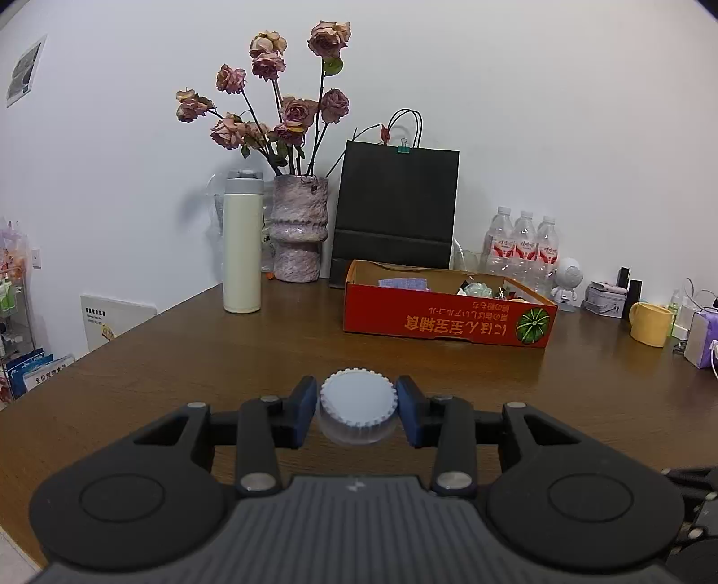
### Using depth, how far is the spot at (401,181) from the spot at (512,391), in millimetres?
about 495 millimetres

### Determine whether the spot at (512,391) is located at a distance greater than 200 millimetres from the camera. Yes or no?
yes

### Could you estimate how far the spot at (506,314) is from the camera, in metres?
about 0.45 metres

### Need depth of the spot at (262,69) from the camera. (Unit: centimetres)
about 48 centimetres

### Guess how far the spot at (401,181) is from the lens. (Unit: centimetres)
about 67 centimetres

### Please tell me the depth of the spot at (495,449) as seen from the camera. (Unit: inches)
about 9 inches

